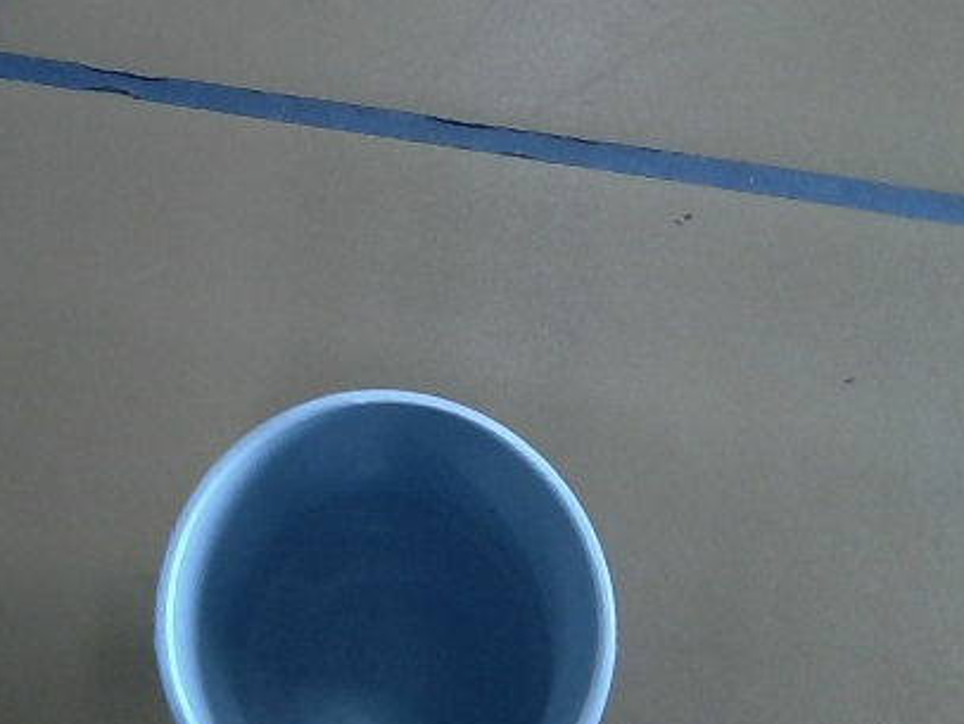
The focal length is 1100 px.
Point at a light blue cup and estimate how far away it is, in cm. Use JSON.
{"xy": [388, 637], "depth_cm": 27.8}
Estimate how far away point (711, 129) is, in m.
0.336
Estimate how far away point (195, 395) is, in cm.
31.5
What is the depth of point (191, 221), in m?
0.336
